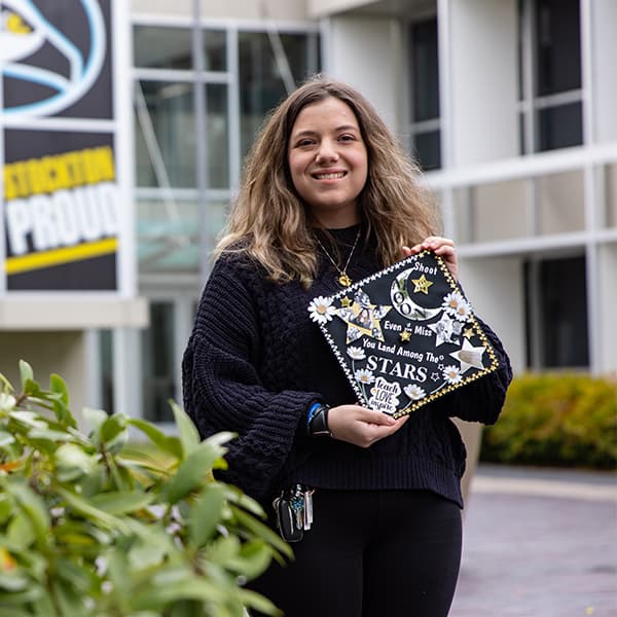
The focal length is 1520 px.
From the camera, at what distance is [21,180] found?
19.1 m

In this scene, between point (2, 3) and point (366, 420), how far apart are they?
1711 cm

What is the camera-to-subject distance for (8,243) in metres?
19.0

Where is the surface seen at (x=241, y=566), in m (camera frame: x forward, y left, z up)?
(1.85, 0.08, -0.31)

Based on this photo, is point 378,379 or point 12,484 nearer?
point 12,484

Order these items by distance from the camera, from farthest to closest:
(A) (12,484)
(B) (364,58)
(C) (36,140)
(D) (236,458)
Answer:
(B) (364,58)
(C) (36,140)
(D) (236,458)
(A) (12,484)

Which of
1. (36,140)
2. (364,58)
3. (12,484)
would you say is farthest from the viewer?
(364,58)

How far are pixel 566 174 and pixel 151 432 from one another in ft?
70.3

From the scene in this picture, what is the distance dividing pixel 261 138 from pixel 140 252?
23.5 meters

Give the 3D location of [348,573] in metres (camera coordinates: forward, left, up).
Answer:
(3.03, -0.08, -0.53)

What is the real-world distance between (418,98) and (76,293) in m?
9.97

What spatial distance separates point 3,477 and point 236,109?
25.8m

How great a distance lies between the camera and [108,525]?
193 cm

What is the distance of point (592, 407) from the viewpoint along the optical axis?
1809 cm

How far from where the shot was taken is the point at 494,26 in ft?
82.5

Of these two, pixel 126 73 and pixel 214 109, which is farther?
pixel 214 109

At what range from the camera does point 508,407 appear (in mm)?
19625

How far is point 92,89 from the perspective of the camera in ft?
64.3

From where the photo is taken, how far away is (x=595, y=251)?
22.4 metres

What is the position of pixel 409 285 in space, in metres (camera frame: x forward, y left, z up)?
(3.14, -0.21, 0.05)

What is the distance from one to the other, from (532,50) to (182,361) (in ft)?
74.2

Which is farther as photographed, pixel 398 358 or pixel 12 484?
pixel 398 358

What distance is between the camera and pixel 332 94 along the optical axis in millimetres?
3252
